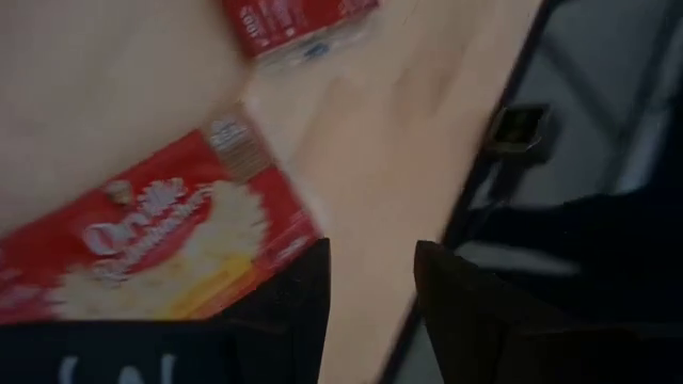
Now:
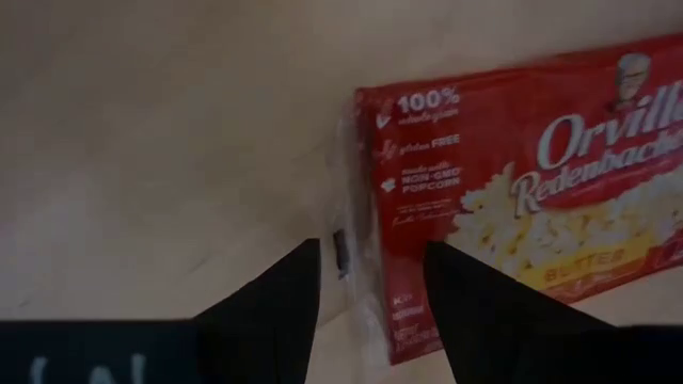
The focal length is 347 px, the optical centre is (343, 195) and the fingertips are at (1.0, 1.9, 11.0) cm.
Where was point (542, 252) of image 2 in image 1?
[156, 298]
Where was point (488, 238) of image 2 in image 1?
[96, 309]
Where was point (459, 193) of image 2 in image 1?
[46, 296]
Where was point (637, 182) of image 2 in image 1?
[190, 233]
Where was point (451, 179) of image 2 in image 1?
[30, 291]
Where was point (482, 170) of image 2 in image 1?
[53, 276]
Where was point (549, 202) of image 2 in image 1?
[135, 269]
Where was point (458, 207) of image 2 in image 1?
[49, 303]
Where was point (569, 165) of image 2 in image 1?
[128, 245]
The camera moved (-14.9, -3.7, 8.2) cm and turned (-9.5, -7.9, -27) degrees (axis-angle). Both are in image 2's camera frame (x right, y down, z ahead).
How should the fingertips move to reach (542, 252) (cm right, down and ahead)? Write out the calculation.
Match in image 1: (156, 298)
Lens distortion: small
Without the rotation = (156, 298) rotated by (9.5, 7.9, 27) degrees = (204, 158)
Parallax in x = 204 − 542 = -338 px
Pixels from centre = 204 − 343 = -139 px
Depth = (focal length × move right − pixels from centre × move ahead) ÷ parallax = (347 × (-14.9) − (-139) × 8.2) ÷ (-338) = (-5170.3 − (-1139.8)) ÷ (-338) = -4030.5 ÷ (-338) = 11.9 cm
Right of the camera = (x − centre x) × depth ÷ focal length = (542 − 343) × 11.9 ÷ 347 = 6.8 cm
Down from the camera = (y − centre y) × depth ÷ focal length = (252 − 195) × 11.9 ÷ 347 = 2.0 cm
From the fingertips = (right, down, depth) − fingertips = (6.8, 2.0, 11.9) − (1.0, 1.9, 11.0) = (5.8, 0.1, 0.9) cm
Between the fingers? no
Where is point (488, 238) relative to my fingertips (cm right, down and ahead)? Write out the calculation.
Match in image 1: (96, 309)
Lens distortion: small
Without the rotation = (96, 309) rotated by (9.5, 7.9, 27) degrees = (154, 143)
Parallax in x = 154 − 488 = -334 px
Pixels from centre = 154 − 343 = -189 px
Depth = (focal length × move right − pixels from centre × move ahead) ÷ parallax = (347 × (-14.9) − (-189) × 8.2) ÷ (-334) = (-5170.3 − (-1549.8)) ÷ (-334) = -3620.5 ÷ (-334) = 10.8 cm
Right of the camera = (x − centre x) × depth ÷ focal length = (488 − 343) × 10.8 ÷ 347 = 4.5 cm
Down from the camera = (y − centre y) × depth ÷ focal length = (238 − 195) × 10.8 ÷ 347 = 1.3 cm
From the fingertips = (right, down, depth) − fingertips = (4.5, 1.3, 10.8) − (1.0, 1.9, 11.0) = (3.5, -0.6, -0.2) cm
Between the fingers? maybe
